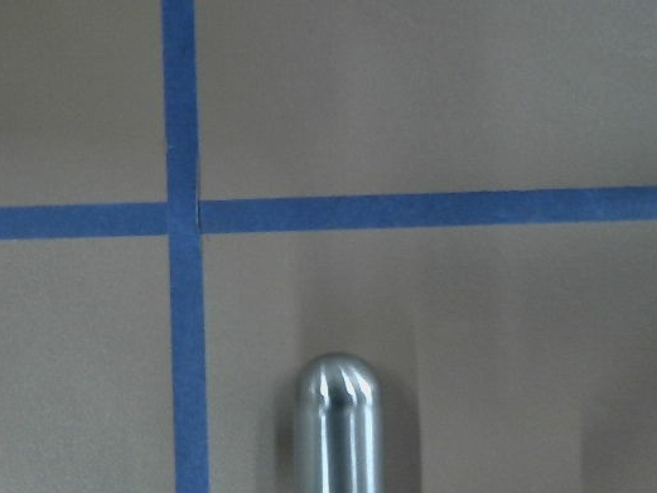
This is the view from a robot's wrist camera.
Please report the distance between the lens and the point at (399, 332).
approx. 171 millimeters
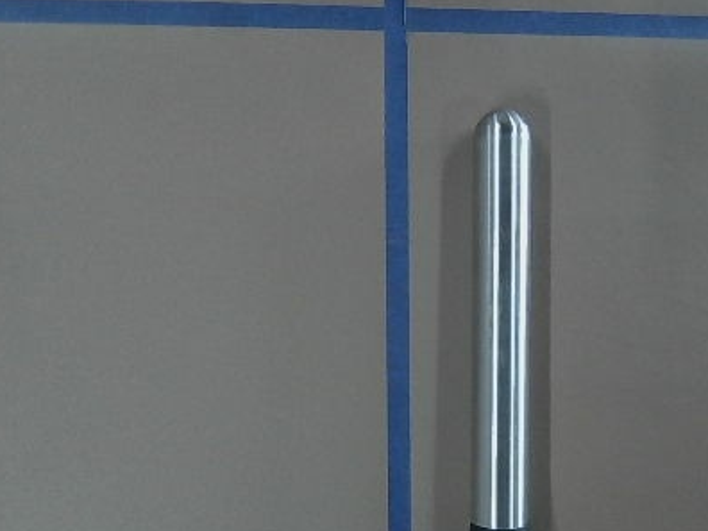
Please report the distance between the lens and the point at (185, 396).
approx. 356 millimeters
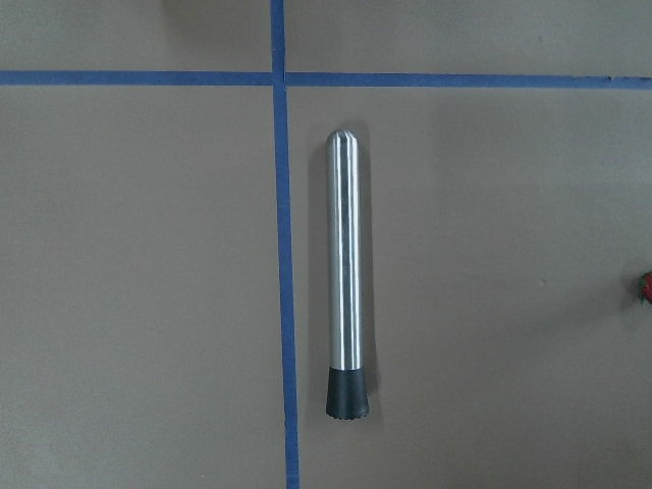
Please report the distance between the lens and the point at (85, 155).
approx. 333 millimeters
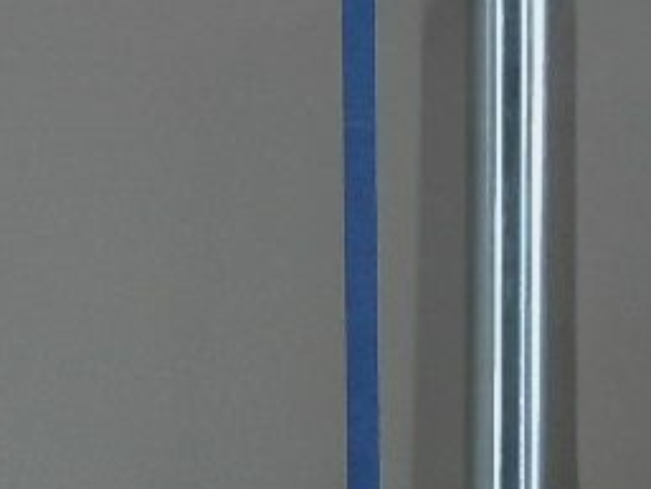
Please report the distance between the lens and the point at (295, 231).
approx. 358 millimeters
